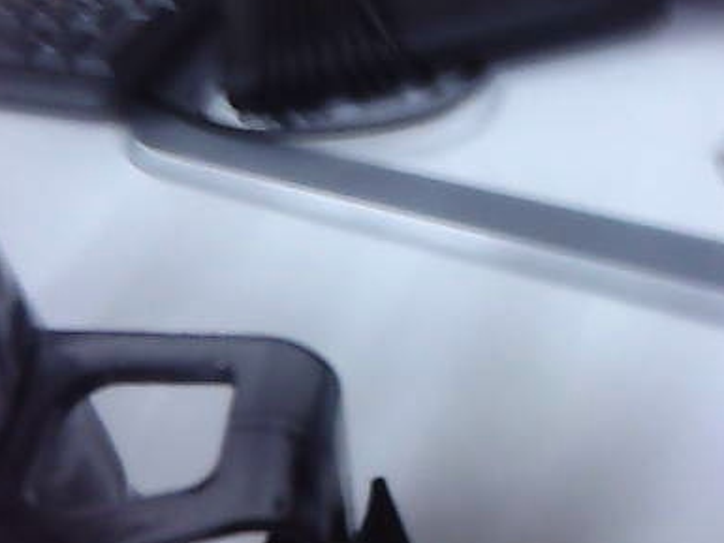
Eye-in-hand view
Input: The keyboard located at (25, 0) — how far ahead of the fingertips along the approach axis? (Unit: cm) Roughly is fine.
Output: 25 centimetres
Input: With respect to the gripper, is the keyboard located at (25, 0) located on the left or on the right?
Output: left
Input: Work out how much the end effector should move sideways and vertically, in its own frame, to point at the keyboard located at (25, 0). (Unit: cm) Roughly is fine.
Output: left 15 centimetres; down 4 centimetres
